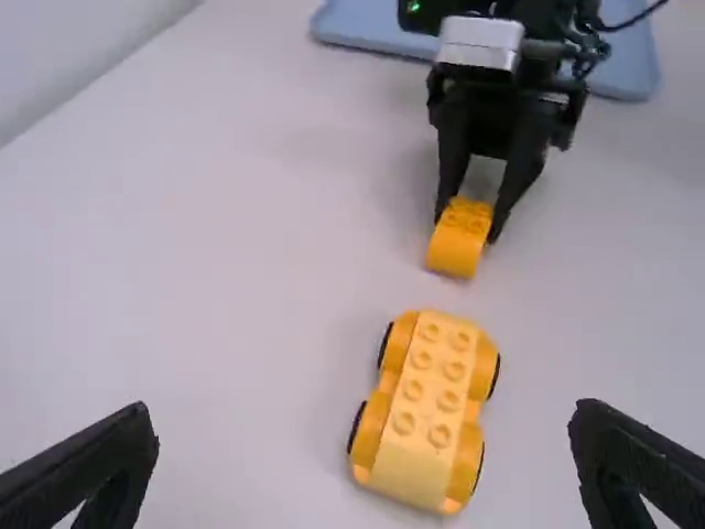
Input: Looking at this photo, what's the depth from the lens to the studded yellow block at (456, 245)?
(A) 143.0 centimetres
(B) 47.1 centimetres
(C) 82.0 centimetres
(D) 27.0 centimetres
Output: (D)
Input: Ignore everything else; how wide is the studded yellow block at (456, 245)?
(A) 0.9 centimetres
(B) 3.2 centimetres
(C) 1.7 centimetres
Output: (B)
